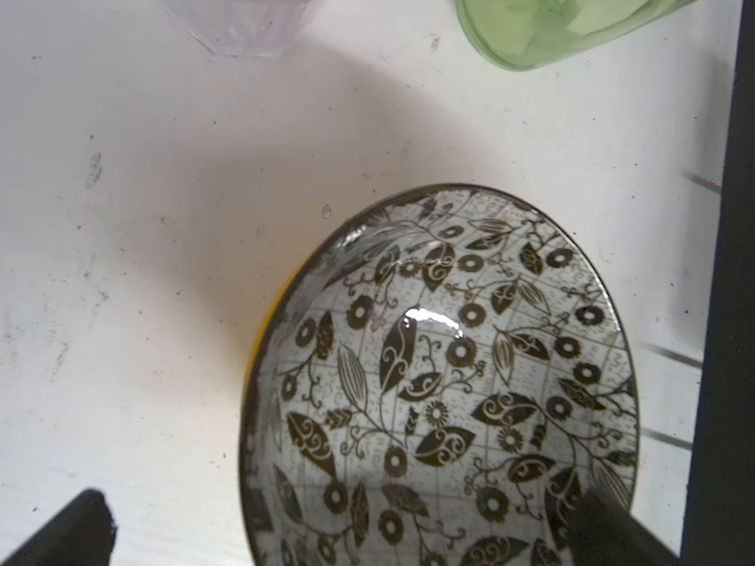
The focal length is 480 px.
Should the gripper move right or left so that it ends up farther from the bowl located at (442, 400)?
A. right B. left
B. left

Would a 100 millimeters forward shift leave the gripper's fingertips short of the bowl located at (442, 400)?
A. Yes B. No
B. No

